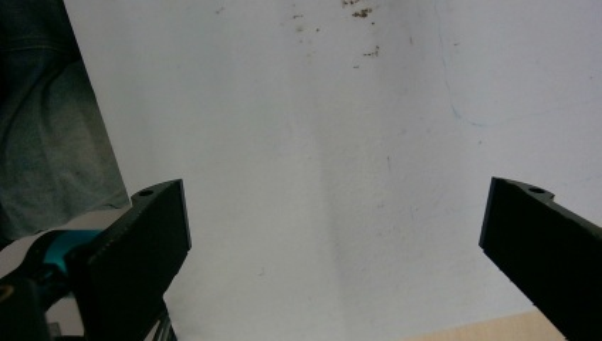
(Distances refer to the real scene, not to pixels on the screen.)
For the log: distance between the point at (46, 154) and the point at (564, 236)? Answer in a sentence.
My estimate is 17.1 in.
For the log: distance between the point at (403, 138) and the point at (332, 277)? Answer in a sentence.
My estimate is 5.8 in.
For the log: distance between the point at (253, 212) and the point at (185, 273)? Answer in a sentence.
My estimate is 3.6 in.
